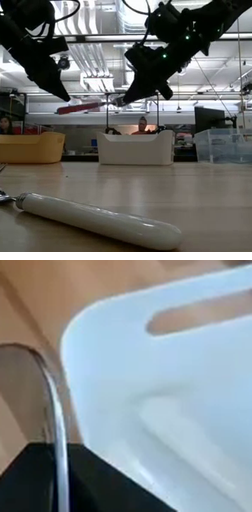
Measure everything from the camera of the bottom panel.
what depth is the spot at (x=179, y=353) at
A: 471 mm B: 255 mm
B
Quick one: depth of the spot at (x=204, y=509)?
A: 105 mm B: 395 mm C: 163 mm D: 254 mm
D
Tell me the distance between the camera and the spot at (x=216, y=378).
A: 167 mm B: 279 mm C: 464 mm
B
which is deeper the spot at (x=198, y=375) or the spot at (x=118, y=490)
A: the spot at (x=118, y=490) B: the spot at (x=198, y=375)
B
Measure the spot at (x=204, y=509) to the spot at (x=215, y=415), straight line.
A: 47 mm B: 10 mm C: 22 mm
A
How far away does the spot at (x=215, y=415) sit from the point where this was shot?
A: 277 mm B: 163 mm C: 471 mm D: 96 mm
A
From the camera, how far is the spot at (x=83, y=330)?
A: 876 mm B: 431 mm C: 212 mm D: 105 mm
C
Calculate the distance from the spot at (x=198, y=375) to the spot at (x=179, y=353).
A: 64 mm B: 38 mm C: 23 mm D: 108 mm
C
